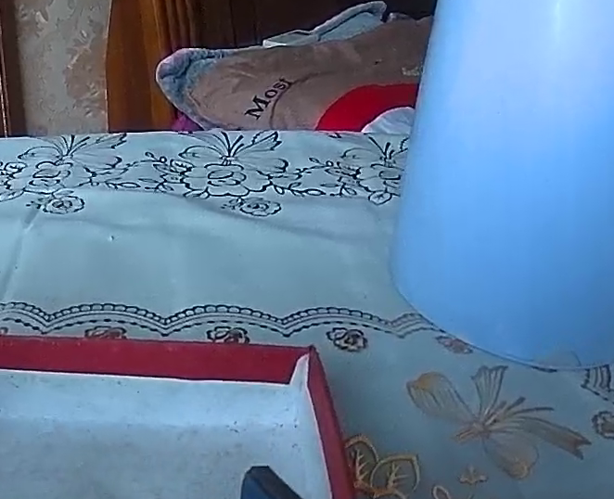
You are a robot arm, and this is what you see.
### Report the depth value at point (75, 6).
107.3 cm

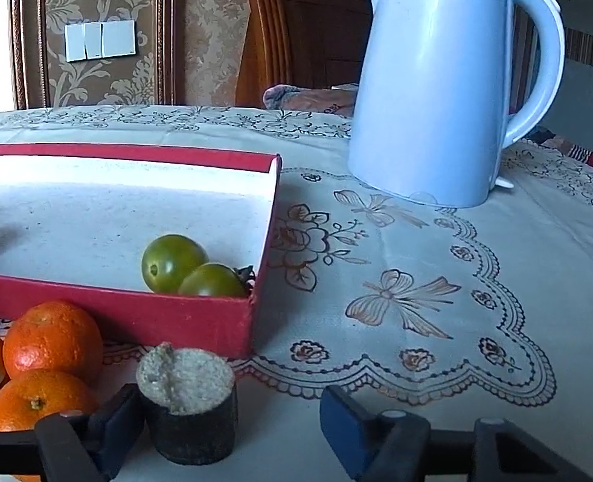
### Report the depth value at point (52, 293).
17.6 cm

